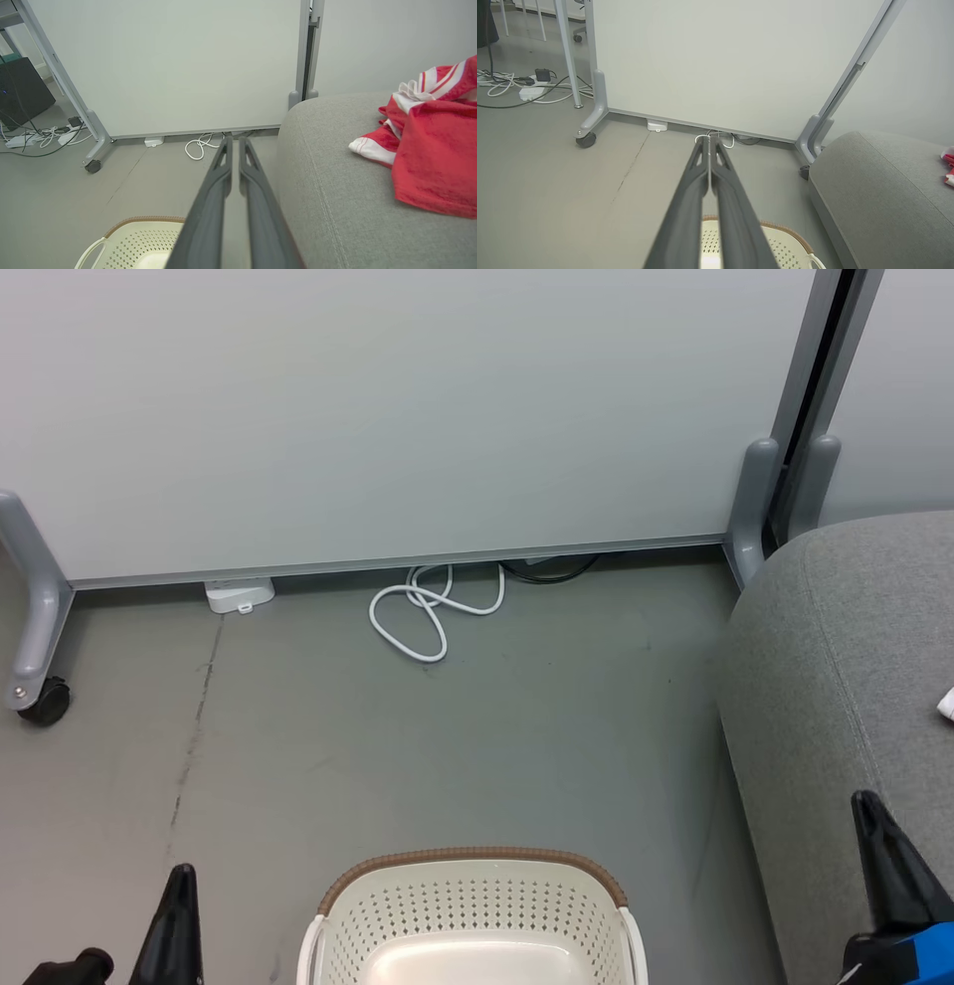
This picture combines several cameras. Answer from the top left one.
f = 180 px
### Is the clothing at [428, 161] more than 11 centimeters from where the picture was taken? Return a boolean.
True

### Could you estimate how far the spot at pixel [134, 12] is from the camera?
61.4 centimeters.

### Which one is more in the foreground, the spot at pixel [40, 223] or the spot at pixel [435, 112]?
The spot at pixel [435, 112].

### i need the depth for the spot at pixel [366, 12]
56.9 centimeters.

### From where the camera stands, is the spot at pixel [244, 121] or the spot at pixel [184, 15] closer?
The spot at pixel [184, 15].

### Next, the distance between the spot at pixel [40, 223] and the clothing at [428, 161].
111.6 centimeters.

